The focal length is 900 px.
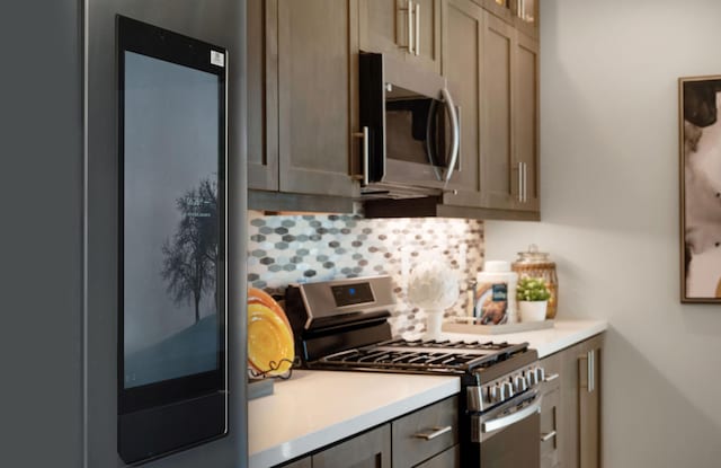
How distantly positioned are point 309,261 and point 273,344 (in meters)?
0.64

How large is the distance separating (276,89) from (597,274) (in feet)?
7.33

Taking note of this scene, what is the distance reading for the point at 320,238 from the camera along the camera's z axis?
9.70ft

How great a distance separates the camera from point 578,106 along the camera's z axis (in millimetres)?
4016

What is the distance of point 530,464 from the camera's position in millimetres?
2932

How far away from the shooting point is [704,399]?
3.74 metres

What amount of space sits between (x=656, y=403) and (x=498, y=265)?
0.93 metres

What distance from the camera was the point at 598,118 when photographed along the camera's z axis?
3.97 m

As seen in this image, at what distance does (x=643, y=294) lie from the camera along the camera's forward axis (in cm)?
384

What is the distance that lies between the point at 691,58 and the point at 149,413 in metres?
3.28

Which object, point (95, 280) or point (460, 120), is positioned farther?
point (460, 120)

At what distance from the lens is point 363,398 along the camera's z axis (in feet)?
6.90

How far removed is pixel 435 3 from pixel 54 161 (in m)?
2.18

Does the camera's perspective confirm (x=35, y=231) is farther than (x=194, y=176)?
No

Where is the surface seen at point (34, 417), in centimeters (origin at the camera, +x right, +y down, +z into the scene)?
(-36, 20, 98)

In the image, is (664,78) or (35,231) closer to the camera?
(35,231)

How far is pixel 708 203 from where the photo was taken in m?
3.70

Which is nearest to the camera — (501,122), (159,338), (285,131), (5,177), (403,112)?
(5,177)

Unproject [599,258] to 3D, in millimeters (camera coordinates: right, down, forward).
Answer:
(1052, 109, 3939)

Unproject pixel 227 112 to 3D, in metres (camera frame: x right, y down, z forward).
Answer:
(-0.19, -0.18, 1.31)

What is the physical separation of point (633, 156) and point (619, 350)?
0.84 metres

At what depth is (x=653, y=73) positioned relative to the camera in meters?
3.87

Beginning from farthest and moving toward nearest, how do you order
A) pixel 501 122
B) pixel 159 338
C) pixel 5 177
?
pixel 501 122, pixel 159 338, pixel 5 177
